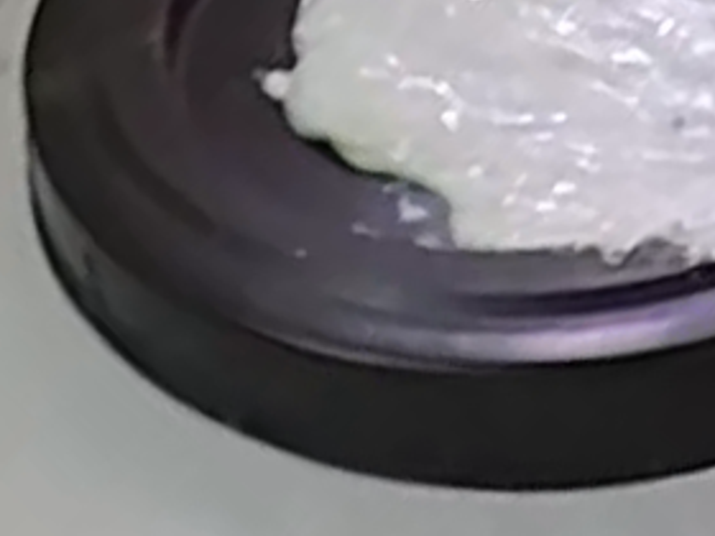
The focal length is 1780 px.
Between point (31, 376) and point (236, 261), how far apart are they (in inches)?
2.70

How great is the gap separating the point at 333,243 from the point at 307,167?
4.1 cm

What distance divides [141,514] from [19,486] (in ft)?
0.113

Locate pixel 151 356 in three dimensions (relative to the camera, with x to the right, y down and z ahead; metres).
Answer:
(-0.054, 0.023, 0.463)

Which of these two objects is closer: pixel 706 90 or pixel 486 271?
pixel 486 271

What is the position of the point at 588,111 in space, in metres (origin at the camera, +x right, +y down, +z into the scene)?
(0.063, -0.043, 0.490)

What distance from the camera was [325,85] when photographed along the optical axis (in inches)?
19.68

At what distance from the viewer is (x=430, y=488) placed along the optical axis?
436 mm

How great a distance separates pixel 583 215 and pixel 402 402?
7.3cm

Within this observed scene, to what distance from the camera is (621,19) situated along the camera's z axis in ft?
1.692

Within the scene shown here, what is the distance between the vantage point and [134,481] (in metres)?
0.439

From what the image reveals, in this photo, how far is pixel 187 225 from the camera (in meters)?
0.453

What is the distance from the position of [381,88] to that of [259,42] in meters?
0.048

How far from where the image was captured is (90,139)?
48.2 cm

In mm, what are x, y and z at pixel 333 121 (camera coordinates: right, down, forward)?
(-7, -40, 491)

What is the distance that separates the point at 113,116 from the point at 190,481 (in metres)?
0.108

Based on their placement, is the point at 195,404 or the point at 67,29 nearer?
the point at 195,404

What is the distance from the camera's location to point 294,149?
1.605ft

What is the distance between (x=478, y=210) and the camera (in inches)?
18.33

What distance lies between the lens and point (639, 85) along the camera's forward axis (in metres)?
0.498
